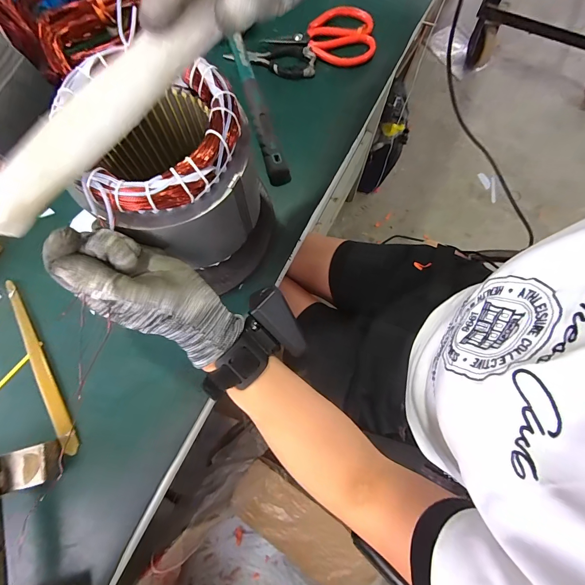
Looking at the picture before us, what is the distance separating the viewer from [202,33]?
7.52 inches

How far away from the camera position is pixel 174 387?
391mm

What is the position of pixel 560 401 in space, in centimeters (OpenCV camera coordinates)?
(15.1, 6.1, 18.2)

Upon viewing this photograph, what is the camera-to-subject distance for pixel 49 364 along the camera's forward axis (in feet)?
1.21

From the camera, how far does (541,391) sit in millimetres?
191

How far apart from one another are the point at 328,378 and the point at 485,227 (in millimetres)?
1014

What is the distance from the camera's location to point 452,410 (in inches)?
9.81

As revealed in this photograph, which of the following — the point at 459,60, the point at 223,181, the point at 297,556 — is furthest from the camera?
the point at 459,60

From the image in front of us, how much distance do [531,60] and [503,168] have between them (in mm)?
554

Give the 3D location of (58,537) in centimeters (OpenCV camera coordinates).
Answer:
(-23.6, 24.8, 32.6)

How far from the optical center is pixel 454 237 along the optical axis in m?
1.16

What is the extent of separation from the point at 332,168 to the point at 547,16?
1.78m

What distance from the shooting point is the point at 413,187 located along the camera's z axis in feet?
3.90

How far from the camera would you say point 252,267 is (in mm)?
385

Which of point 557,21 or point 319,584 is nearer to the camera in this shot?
point 319,584

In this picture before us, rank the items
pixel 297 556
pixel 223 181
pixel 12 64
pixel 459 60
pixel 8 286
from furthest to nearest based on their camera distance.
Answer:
pixel 459 60 → pixel 297 556 → pixel 8 286 → pixel 12 64 → pixel 223 181

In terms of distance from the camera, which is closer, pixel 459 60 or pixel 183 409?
pixel 183 409

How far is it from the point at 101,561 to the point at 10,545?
0.08 m

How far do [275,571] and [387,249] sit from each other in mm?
779

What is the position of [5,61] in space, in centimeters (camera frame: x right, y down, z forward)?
(-29.2, -23.5, 32.9)

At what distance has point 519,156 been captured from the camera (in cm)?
123.7

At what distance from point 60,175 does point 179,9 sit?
0.12 meters

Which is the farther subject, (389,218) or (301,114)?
(389,218)
